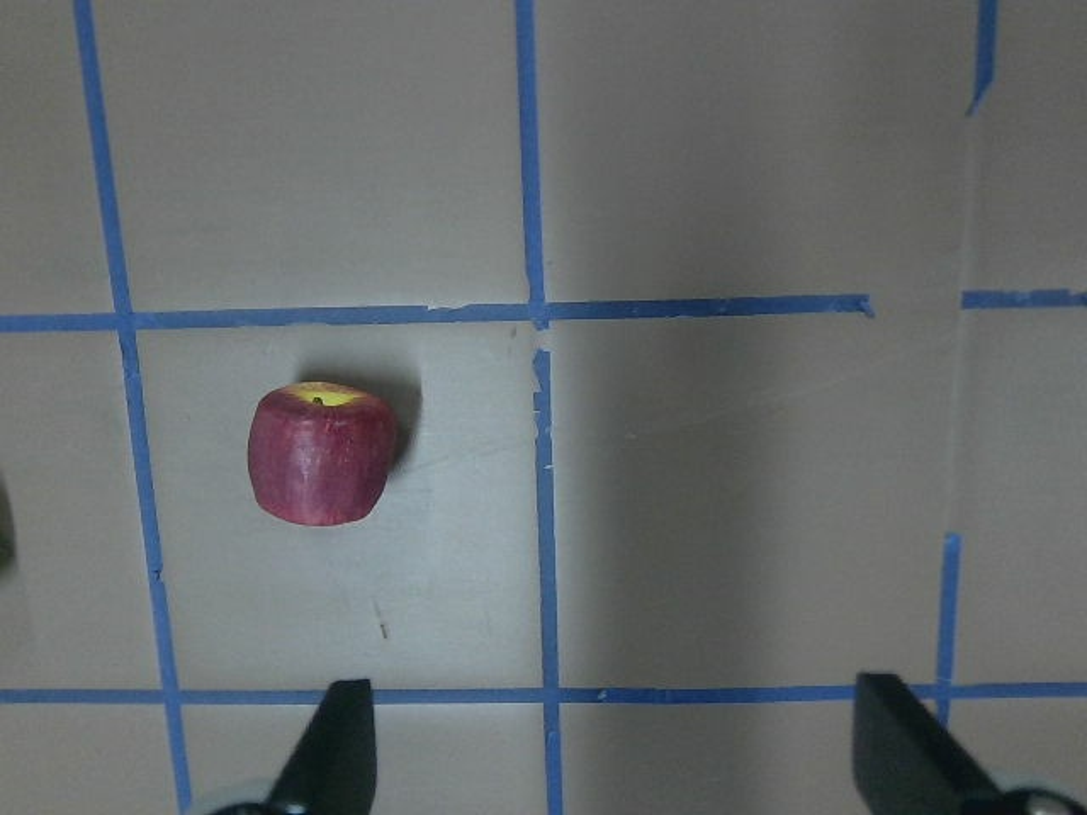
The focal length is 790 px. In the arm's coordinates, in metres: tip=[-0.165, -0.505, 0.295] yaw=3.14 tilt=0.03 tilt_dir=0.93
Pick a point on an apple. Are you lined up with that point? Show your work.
Apple: pixel (323, 437)
Spot straight below the gripper: (583, 435)
Offset right in the picture ≈ -0.130 m
Offset up in the picture ≈ 0.015 m
Picture right, in the arm's axes = (cos(yaw), sin(yaw)) = (cos(3.14), sin(3.14)) = (-1.000, 0.002)
Picture up, in the arm's axes = (-sin(yaw), cos(yaw)) = (-0.002, -1.000)
Move = offset right × picture right + offset up × picture up = -0.130 × (-1.000, 0.002) + 0.015 × (-0.002, -1.000) = (0.130, -0.015) m
Goal = tip + move = (-0.165, -0.505) + (0.130, -0.015) = (-0.035, -0.520) m
Length of the move = √(0.130² + (-0.015)²) = 0.131 m
Lined up (within 0.02 m)? 0.131 ≥ 0.02, so no
